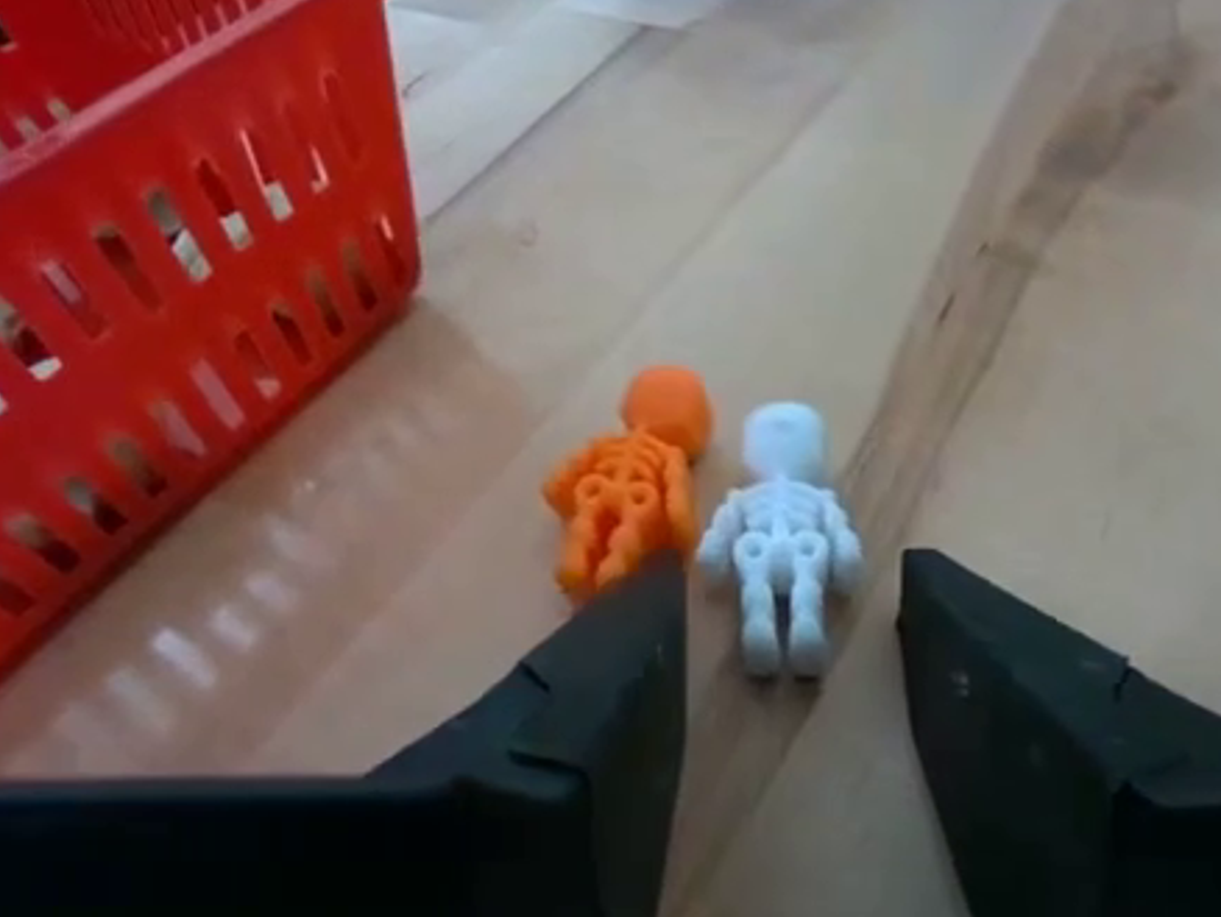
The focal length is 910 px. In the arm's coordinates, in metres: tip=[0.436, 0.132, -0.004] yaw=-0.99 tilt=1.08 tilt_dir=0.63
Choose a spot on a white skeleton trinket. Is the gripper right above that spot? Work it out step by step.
White skeleton trinket: pixel (781, 525)
Where the gripper would land: (796, 592)
Gap right in the picture ≈ -0.001 m
Gap up in the picture ≈ 0.006 m
Picture right, in the arm's axes = (cos(yaw), sin(yaw)) = (cos(-0.99), sin(-0.99)) = (0.549, -0.836)
Picture up, in the arm's axes = (-sin(yaw), cos(yaw)) = (0.836, 0.549)
Move = gap right × picture right + gap up × picture up = -0.001 × (0.549, -0.836) + 0.006 × (0.836, 0.549) = (0.004, 0.004) m
Target = tip + move = (0.436, 0.132) + (0.004, 0.004) = (0.440, 0.136) m
Length of the move = √(0.004² + 0.004²) = 0.006 m
Lined up (within 0.02 m)? 0.006 < 0.02, so yes
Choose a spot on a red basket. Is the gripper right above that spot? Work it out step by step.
Red basket: pixel (65, 285)
Where the gripper would land: (796, 592)
Gap right in the picture ≈ -0.083 m
Gap up in the picture ≈ 0.025 m
Picture right, in the arm's axes = (cos(yaw), sin(yaw)) = (cos(-0.99), sin(-0.99)) = (0.549, -0.836)
Picture up, in the arm's axes = (-sin(yaw), cos(yaw)) = (0.836, 0.549)
Move = gap right × picture right + gap up × picture up = -0.083 × (0.549, -0.836) + 0.025 × (0.836, 0.549) = (-0.025, 0.083) m
Target = tip + move = (0.436, 0.132) + (-0.025, 0.083) = (0.411, 0.215) m
Length of the move = √((-0.025)² + 0.083²) = 0.087 m
Lined up (within 0.02 m)? 0.087 ≥ 0.02, so no
